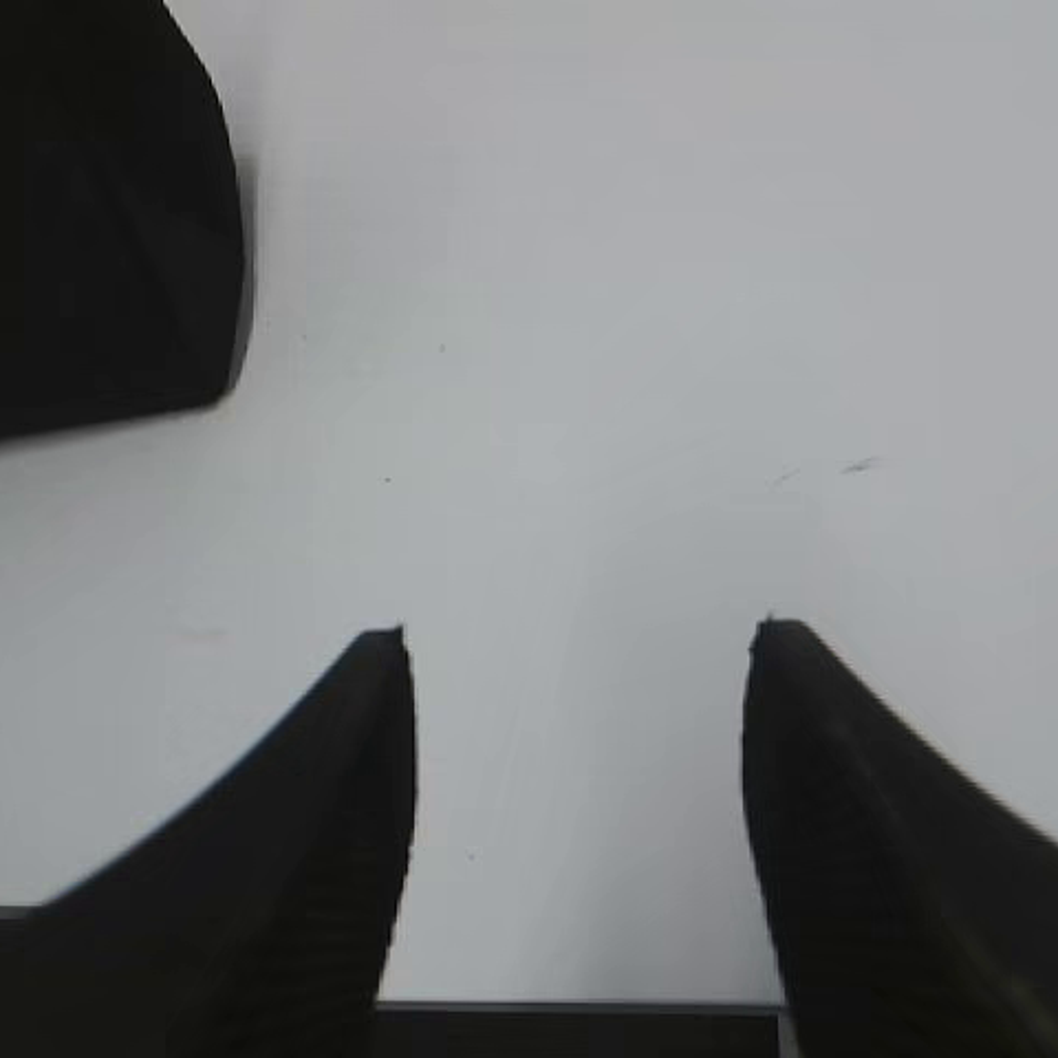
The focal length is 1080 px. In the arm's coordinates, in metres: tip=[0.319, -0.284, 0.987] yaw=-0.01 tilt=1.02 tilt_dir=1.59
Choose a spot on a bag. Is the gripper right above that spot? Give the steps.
Bag: pixel (76, 247)
Spot straight below the gripper: (615, 1017)
Offset right in the picture ≈ -0.175 m
Offset up in the picture ≈ 0.234 m
Picture right, in the arm's axes = (cos(yaw), sin(yaw)) = (cos(-0.01), sin(-0.01)) = (1.000, -0.010)
Picture up, in the arm's axes = (-sin(yaw), cos(yaw)) = (0.010, 1.000)
Move = offset right * picture right + offset up * picture up = -0.175 * (1.000, -0.010) + 0.234 * (0.010, 1.000) = (-0.173, 0.236) m
New position = tip + move = (0.319, -0.284) + (-0.173, 0.236) = (0.146, -0.048) m
Length of the move = sqrt((-0.173)^2 + 0.236^2) = 0.293 m
Lined up (within 0.02 m)? 0.293 >= 0.02, so no
